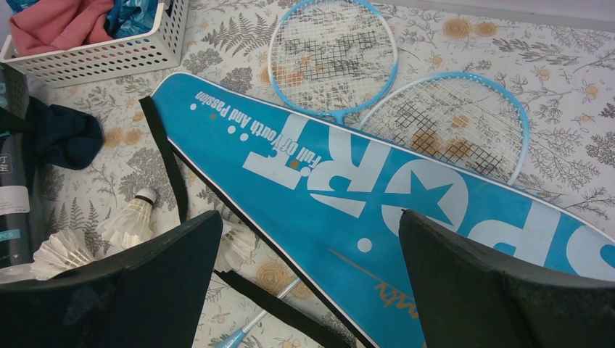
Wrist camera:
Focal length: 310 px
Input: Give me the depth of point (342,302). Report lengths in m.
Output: 0.321 m
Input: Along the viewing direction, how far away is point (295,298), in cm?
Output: 37.3 cm
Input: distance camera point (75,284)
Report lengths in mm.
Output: 63 mm
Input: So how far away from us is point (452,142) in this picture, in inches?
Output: 16.0 in
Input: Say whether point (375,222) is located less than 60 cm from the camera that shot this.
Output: Yep
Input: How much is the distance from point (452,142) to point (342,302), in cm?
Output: 24.6 cm
